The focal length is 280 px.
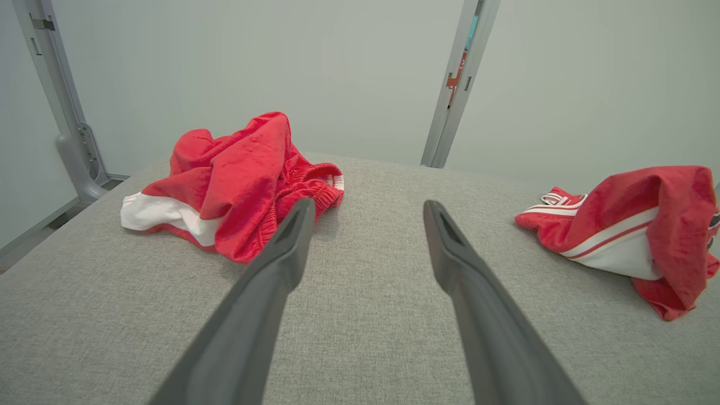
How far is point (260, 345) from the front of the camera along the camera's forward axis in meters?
0.062

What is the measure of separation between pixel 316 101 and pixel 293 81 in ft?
0.244

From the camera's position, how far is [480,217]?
35.4 centimetres

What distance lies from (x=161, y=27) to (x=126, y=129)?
309 millimetres

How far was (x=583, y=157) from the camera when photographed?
80.1 centimetres

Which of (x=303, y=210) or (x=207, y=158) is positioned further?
(x=207, y=158)

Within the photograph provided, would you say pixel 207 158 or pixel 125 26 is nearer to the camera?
pixel 207 158

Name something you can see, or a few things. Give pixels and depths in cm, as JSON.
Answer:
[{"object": "jersey", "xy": [635, 225], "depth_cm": 25.1}, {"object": "shorts", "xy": [237, 169], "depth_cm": 22.2}]

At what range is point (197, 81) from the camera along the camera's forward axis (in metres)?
0.688

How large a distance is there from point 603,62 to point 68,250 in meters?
1.055

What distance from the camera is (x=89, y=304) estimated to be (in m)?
0.198

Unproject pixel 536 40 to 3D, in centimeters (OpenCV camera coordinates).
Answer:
(42.5, -37.1, 64.5)

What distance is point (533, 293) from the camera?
10.24 inches

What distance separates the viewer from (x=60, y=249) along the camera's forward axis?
242 millimetres

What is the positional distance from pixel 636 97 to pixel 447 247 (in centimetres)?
99.6

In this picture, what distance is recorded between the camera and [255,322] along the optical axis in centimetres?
6.3

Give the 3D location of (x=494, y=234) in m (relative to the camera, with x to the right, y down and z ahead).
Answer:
(0.162, 0.048, 0.329)

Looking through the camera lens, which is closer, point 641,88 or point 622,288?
point 622,288
